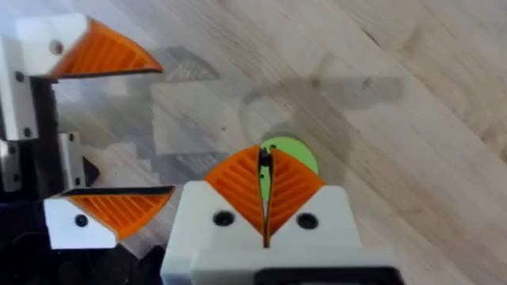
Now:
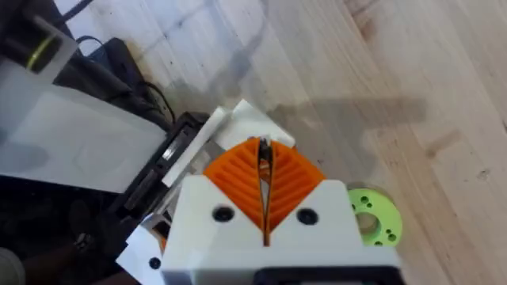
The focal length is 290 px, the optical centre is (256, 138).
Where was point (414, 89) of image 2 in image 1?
[277, 29]
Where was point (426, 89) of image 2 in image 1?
[288, 25]
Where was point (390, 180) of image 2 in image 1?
[291, 121]
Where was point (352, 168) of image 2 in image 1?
[253, 123]
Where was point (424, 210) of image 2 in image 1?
[331, 137]
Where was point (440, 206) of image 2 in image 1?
[343, 127]
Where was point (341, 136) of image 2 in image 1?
[231, 98]
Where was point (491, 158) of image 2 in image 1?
[368, 67]
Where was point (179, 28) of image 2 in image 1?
hidden
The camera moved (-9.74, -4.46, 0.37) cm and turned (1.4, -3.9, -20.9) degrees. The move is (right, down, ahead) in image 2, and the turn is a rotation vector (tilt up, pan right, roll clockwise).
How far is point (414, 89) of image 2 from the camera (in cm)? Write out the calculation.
Match in image 1: (277, 29)
Lens distortion: small
With the camera's turn undone = (277, 29) rotated by (-1.4, 3.9, 20.9) degrees = (333, 54)
Disparity in x = 333 - 414 = -81 px
Pixels from centre = 333 - 256 = 77 px
Depth = (focal length × move right - pixels from centre × move ahead) / disparity = (290 × (-9.74) - 77 × 0.37) / (-81) = (-2824.6 - 28.49) / (-81) = -2853.09 / (-81) = 35.2 cm
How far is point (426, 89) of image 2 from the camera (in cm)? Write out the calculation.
Match in image 1: (288, 25)
Lens distortion: small
With the camera's turn undone = (288, 25) rotated by (-1.4, 3.9, 20.9) degrees = (345, 54)
Disparity in x = 345 - 426 = -81 px
Pixels from centre = 345 - 256 = 89 px
Depth = (focal length × move right - pixels from centre × move ahead) / disparity = (290 × (-9.74) - 89 × 0.37) / (-81) = (-2824.6 - 32.93) / (-81) = -2857.53 / (-81) = 35.3 cm
